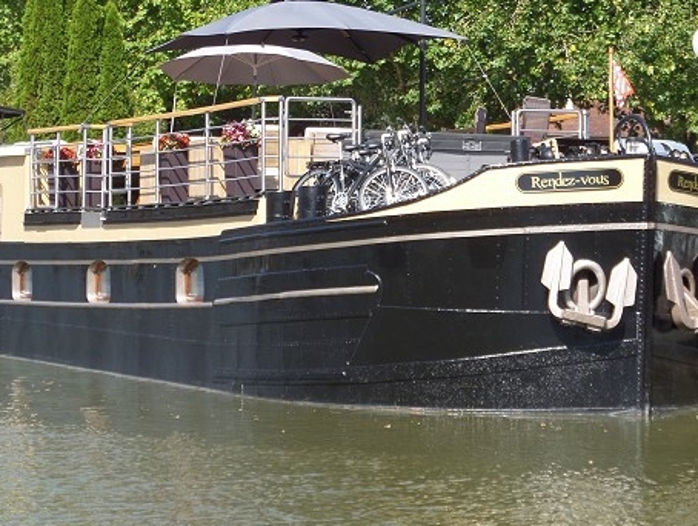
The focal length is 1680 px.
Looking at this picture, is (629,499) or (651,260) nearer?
(629,499)

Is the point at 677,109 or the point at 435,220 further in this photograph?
the point at 677,109

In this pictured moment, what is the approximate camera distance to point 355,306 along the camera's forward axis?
48.1 feet

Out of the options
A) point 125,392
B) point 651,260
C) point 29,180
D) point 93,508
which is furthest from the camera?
point 29,180

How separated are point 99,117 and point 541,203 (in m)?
21.2

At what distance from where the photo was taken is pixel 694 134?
79.0 feet

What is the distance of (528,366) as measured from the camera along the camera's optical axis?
1395cm

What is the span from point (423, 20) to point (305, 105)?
1367 cm

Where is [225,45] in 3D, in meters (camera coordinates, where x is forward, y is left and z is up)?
(18.66, 1.38, 2.42)

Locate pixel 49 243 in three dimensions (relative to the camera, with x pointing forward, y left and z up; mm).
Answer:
(19583, 3491, 224)

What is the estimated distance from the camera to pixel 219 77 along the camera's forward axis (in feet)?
62.5

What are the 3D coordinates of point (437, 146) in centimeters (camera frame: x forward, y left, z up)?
(1636, -86, 113)

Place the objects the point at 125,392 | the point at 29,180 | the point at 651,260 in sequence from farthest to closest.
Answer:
the point at 29,180 → the point at 125,392 → the point at 651,260

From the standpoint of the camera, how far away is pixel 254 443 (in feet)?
43.5

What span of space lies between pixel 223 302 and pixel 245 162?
60.1 inches

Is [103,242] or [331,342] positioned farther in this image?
[103,242]

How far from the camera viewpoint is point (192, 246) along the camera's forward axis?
16.9 metres

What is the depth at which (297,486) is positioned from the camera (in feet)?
37.6

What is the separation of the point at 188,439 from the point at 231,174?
413 centimetres

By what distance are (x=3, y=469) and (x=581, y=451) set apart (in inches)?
168

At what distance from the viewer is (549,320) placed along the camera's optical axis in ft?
45.3

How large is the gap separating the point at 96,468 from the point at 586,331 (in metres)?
4.20

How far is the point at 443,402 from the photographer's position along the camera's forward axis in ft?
47.1
